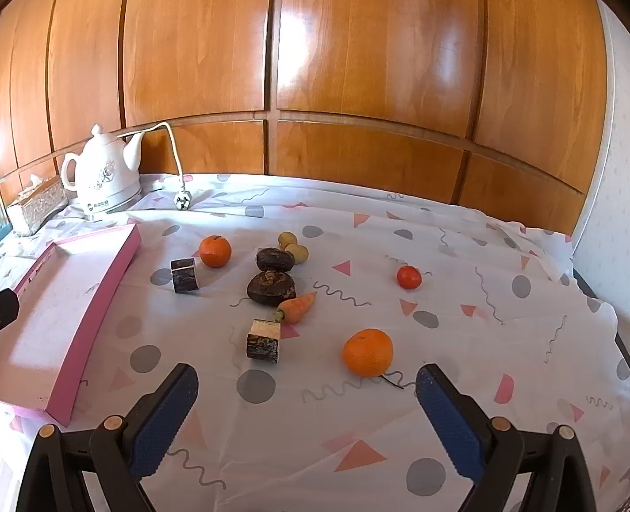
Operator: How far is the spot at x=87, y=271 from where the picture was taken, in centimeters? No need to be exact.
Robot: 28 cm
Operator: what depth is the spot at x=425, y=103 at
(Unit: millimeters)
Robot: 416 mm
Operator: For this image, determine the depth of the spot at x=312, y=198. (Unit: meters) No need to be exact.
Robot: 0.49 m
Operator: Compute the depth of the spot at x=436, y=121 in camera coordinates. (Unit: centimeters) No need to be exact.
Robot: 43 cm
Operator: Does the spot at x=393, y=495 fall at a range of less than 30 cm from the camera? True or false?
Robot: true
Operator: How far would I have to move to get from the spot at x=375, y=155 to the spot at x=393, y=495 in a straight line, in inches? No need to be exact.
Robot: 20 in
